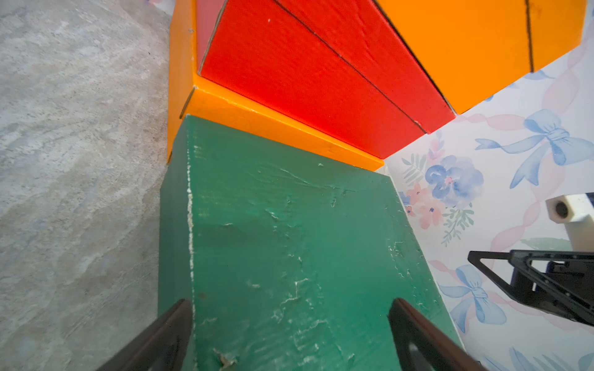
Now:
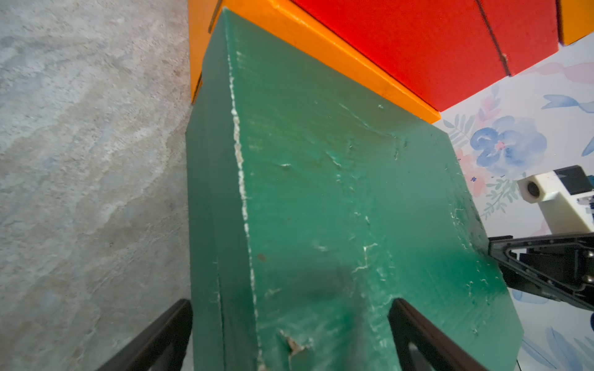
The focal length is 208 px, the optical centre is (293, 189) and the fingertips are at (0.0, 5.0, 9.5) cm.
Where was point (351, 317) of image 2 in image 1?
[277, 339]
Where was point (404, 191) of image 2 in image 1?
[339, 232]
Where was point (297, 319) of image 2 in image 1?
[228, 340]
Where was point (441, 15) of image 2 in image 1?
[360, 100]
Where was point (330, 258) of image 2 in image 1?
[262, 293]
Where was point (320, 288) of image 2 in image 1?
[251, 317]
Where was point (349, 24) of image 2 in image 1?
[292, 107]
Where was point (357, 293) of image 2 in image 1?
[285, 320]
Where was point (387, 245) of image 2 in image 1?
[317, 279]
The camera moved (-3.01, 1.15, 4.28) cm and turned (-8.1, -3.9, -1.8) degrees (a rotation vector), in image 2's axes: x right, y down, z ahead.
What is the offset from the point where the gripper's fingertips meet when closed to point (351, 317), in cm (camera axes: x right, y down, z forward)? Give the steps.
In image 1: (277, 339)
Lens distortion: small
Corrected for the turn = (277, 339) rotated by (8.1, 3.9, 1.8) degrees = (288, 297)
Shift in x = 288 − 351 = -63 px
Pixels from centre = 288 − 293 = -5 px
Depth = (focal length × move right − pixels from centre × move ahead) ÷ shift = (208 × (-3.01) − (-5) × 4.28) ÷ (-63) = (-626.08 − (-21.4)) ÷ (-63) = -604.68 ÷ (-63) = 9.6 cm
Right of the camera ≈ 2.7 cm
Down from the camera ≈ 5.5 cm
Offset = (right, down, depth) − fingertips = (2.7, 5.5, 9.6) − (0.0, 5.0, 9.5) = (2.7, 0.5, 0.1) cm
Between the fingers? maybe
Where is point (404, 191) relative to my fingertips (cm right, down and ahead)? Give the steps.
In image 1: (339, 232)
Lens distortion: small
Corrected for the turn = (339, 232) rotated by (8.1, 3.9, 1.8) degrees = (352, 204)
Shift in x = 352 − 404 = -52 px
Pixels from centre = 352 − 293 = 59 px
Depth = (focal length × move right − pixels from centre × move ahead) ÷ shift = (208 × (-3.01) − 59 × 4.28) ÷ (-52) = (-626.08 − 252.52) ÷ (-52) = -878.6 ÷ (-52) = 16.9 cm
Right of the camera = (x − centre x) × depth ÷ focal length = (404 − 293) × 16.9 ÷ 208 = 9.0 cm
Down from the camera = (y − centre y) × depth ÷ focal length = (191 − 189) × 16.9 ÷ 208 = 0.2 cm
Offset = (right, down, depth) − fingertips = (9.0, 0.2, 16.9) − (0.0, 5.0, 9.5) = (9.0, -4.8, 7.4) cm
Between the fingers? no
